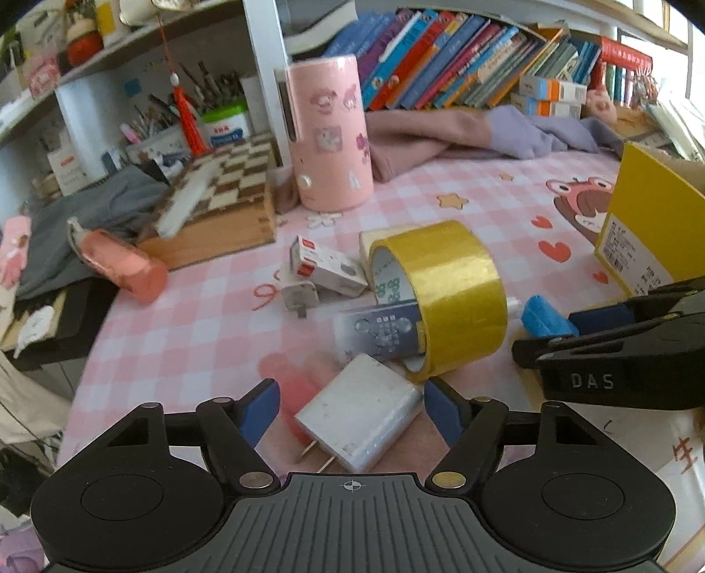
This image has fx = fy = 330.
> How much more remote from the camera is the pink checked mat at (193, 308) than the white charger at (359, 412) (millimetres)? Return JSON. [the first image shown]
{"answer_mm": 114}
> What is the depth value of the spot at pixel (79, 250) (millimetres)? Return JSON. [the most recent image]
{"answer_mm": 271}
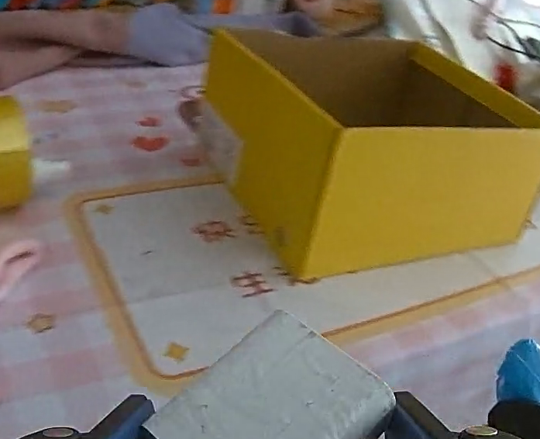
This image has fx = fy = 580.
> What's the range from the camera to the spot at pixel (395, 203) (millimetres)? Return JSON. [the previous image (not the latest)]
{"answer_mm": 339}
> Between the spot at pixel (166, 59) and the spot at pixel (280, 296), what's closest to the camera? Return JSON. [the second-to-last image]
{"answer": "spot at pixel (280, 296)"}
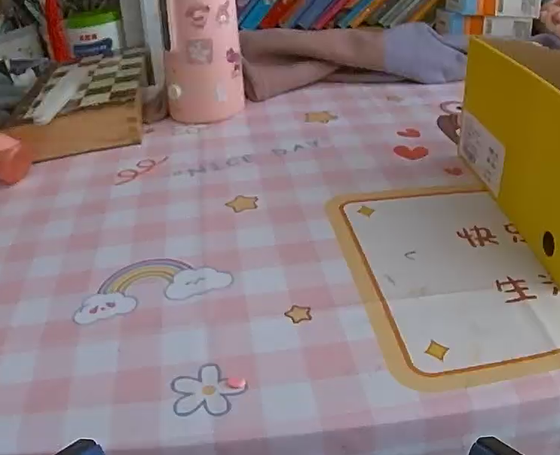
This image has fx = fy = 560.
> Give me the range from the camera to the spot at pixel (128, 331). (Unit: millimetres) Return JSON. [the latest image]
{"answer_mm": 321}
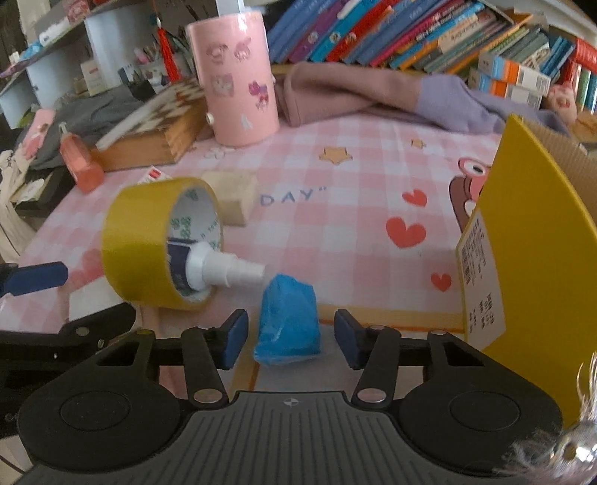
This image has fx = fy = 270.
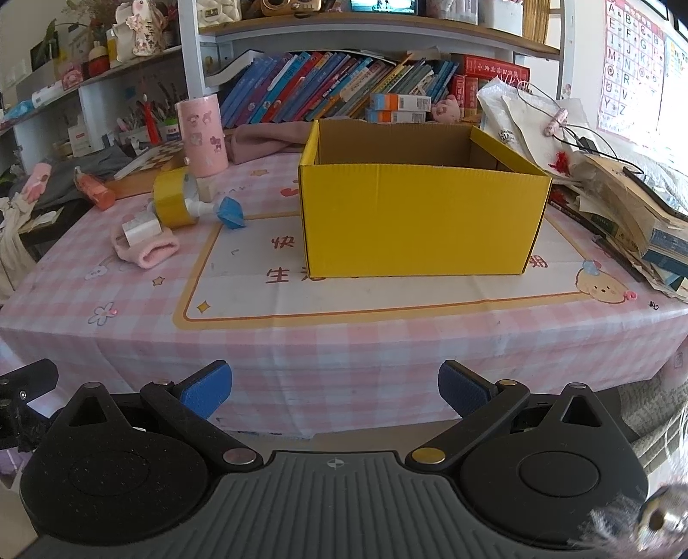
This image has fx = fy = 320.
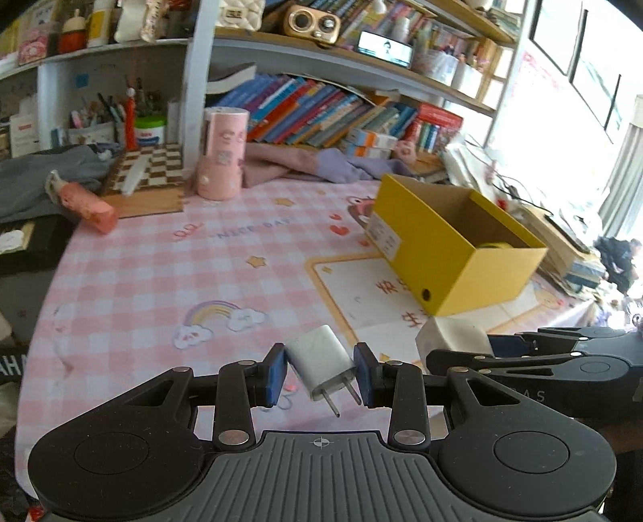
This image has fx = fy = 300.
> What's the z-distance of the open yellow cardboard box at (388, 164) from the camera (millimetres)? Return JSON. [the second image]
{"answer_mm": 364}
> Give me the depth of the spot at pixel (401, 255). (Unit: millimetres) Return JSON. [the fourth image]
{"answer_mm": 193}
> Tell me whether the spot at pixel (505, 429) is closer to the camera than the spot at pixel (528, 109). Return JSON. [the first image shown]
{"answer": true}
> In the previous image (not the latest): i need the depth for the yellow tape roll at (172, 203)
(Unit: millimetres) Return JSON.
{"answer_mm": 367}
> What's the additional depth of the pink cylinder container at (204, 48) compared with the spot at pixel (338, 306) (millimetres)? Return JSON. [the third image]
{"answer_mm": 224}
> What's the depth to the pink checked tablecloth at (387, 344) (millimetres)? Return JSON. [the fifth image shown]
{"answer_mm": 255}
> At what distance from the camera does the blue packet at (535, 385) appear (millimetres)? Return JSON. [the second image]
{"answer_mm": 198}
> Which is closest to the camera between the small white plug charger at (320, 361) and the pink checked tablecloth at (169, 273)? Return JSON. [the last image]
{"answer": "small white plug charger"}
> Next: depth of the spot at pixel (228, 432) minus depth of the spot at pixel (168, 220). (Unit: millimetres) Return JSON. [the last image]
{"answer_mm": -363}
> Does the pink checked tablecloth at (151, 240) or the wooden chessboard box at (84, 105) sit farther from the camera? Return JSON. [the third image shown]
{"answer": "wooden chessboard box"}
